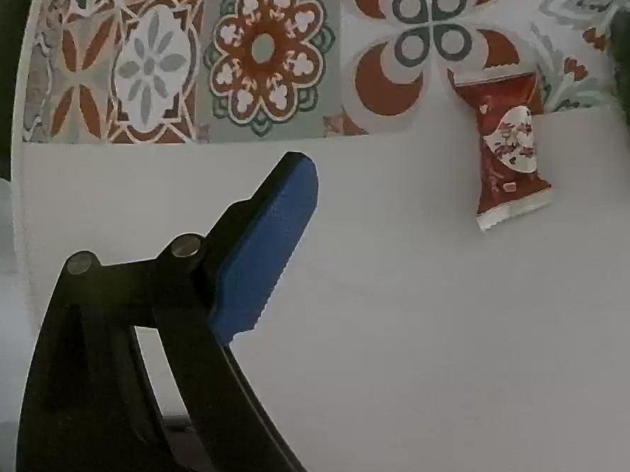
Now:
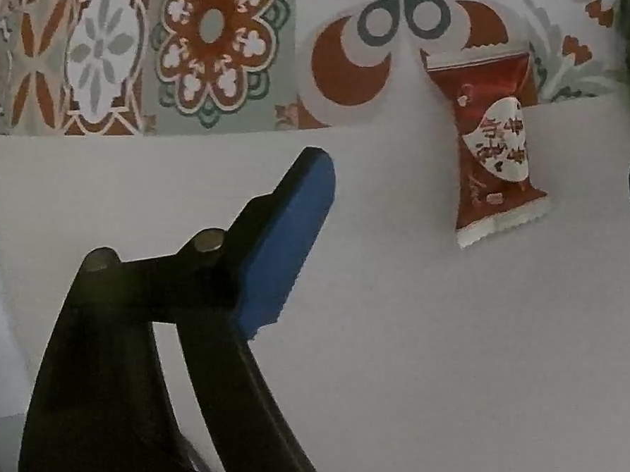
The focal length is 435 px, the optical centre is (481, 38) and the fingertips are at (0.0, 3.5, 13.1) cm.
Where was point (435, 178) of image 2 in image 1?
[460, 173]
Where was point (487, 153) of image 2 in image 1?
[503, 150]
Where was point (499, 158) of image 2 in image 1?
[513, 154]
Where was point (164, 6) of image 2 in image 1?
[216, 30]
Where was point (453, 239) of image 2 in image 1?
[475, 223]
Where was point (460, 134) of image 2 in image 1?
[481, 136]
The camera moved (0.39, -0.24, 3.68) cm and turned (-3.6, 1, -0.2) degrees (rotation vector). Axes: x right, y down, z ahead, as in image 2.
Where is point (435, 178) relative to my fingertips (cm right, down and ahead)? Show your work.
Same point in image 1: (460, 173)
Lens distortion: small
With the camera's turn undone = (460, 173) rotated by (3.6, -1, 0.2) degrees = (452, 144)
Shift in y = 144 - 178 = -34 px
Pixels from centre = 144 - 38 = 106 px
Depth = (focal length * move down - pixels from centre * move ahead) / shift = (435 * (-0.24) - 106 * 3.68) / (-34) = (-104.4 - 390.08) / (-34) = -494.48 / (-34) = 14.5 cm
Right of the camera ~ -1.6 cm
Down from the camera ~ 4.9 cm
Offset = (right, down, depth) - fingertips = (-1.6, 4.9, 14.5) - (0.0, 3.5, 13.1) = (-1.6, 1.4, 1.4) cm
Would closing now pinch that exact spot? maybe
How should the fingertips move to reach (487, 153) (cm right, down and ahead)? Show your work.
Same point in image 1: (503, 150)
Lens distortion: small
With the camera's turn undone = (503, 150) rotated by (3.6, -1, 0.2) degrees = (495, 121)
Shift in y = 121 - 153 = -32 px
Pixels from centre = 121 - 38 = 83 px
Depth = (focal length * move down - pixels from centre * move ahead) / shift = (435 * (-0.24) - 83 * 3.68) / (-32) = (-104.4 - 305.44) / (-32) = -409.84 / (-32) = 12.8 cm
Right of the camera = (x - centre x) * depth / focal length = (487 - 481) * 12.8 / 435 = 0.2 cm
Down from the camera = (y - centre y) * depth / focal length = (153 - 38) * 12.8 / 435 = 3.4 cm
Offset = (right, down, depth) - fingertips = (0.2, 3.4, 12.8) - (0.0, 3.5, 13.1) = (0.2, -0.1, -0.3) cm
Would closing now pinch that exact spot? yes
